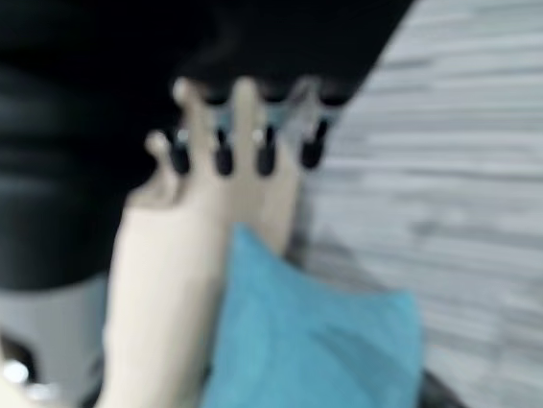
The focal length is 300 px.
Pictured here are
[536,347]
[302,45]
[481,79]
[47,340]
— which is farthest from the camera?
[481,79]

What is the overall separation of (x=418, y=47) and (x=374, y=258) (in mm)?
490

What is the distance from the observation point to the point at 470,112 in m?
0.631

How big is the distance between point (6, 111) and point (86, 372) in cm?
15.0

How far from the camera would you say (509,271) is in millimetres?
513

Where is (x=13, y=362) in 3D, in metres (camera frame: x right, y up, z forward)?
(-0.092, -0.057, 0.099)

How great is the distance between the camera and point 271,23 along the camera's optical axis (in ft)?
0.225

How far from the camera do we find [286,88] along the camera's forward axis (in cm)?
9.6

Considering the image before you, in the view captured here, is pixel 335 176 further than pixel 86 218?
Yes

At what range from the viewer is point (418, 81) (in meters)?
0.701

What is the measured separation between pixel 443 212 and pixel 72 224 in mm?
630

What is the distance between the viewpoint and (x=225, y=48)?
7.1 cm

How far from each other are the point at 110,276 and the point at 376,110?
721mm

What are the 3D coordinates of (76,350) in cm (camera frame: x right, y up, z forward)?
(-9.1, -6.8, 13.2)

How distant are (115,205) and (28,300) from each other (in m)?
0.040

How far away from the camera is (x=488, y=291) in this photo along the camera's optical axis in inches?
20.23

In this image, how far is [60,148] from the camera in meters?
0.066

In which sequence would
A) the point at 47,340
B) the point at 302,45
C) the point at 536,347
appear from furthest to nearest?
the point at 536,347 > the point at 47,340 > the point at 302,45

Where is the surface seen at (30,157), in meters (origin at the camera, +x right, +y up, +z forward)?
(-0.054, 0.010, 0.065)

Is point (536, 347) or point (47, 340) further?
point (536, 347)

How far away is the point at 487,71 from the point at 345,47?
0.731m

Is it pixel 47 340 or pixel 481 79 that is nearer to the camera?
pixel 47 340

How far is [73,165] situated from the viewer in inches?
2.73
